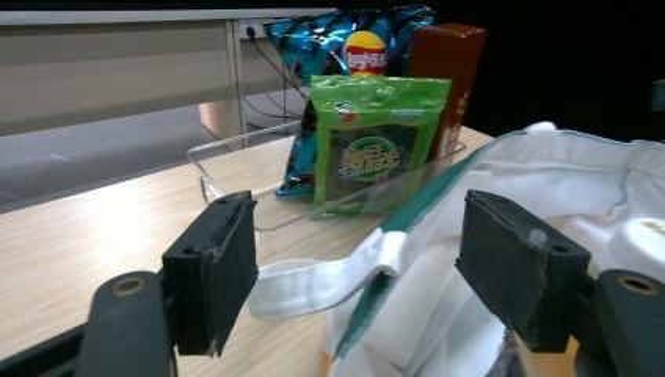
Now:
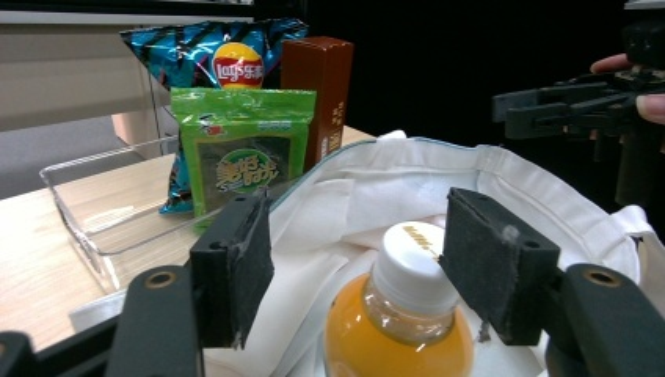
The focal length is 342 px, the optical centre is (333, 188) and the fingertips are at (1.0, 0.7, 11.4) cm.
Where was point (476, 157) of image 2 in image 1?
[628, 154]
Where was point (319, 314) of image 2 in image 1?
[448, 307]
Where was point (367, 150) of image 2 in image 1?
[516, 141]
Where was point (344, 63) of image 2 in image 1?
[476, 51]
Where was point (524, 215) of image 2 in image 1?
out of view
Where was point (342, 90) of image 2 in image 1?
[469, 79]
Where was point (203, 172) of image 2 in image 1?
[329, 158]
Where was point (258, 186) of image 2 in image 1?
[377, 174]
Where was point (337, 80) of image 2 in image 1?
[467, 69]
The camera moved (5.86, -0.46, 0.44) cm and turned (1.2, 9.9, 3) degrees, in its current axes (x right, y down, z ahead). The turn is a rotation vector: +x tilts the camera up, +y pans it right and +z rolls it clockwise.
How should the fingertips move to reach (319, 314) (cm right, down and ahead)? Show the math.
Match in image 1: (448, 307)
Lens distortion: small
With the camera's turn undone = (448, 307) rotated by (-1.2, -9.9, -3) degrees = (392, 305)
Disparity in x = 392 − 319 = 73 px
Pixels from centre = 392 − 333 = 59 px
Depth = (focal length × move right − pixels from centre × move ahead) / disparity = (342 × 5.86 − 59 × 0.44) / 73 = (2004.12 − 25.96) / 73 = 1978.16 / 73 = 27.1 cm
Right of the camera = (x − centre x) × depth / focal length = (319 − 333) × 27.1 / 342 = -1.1 cm
Down from the camera = (y − centre y) × depth / focal length = (314 − 188) × 27.1 / 342 = 10.0 cm
Offset = (right, down, depth) − fingertips = (-1.1, 10.0, 27.1) − (1.0, 0.7, 11.4) = (-2.1, 9.3, 15.7) cm
If I closed now, would that point be between the fingertips? no
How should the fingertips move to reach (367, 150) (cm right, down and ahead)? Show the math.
Match in image 1: (516, 141)
Lens distortion: small
With the camera's turn undone = (516, 141) rotated by (-1.2, -9.9, -3) degrees = (443, 144)
Disparity in x = 443 − 367 = 76 px
Pixels from centre = 443 − 333 = 110 px
Depth = (focal length × move right − pixels from centre × move ahead) / disparity = (342 × 5.86 − 110 × 0.44) / 76 = (2004.12 − 48.4) / 76 = 1955.72 / 76 = 25.7 cm
Right of the camera = (x − centre x) × depth / focal length = (367 − 333) × 25.7 / 342 = 2.6 cm
Down from the camera = (y − centre y) × depth / focal length = (150 − 188) × 25.7 / 342 = -2.9 cm
Offset = (right, down, depth) − fingertips = (2.6, -2.9, 25.7) − (1.0, 0.7, 11.4) = (1.6, -3.6, 14.3) cm
If I closed now, would that point be between the fingertips? no
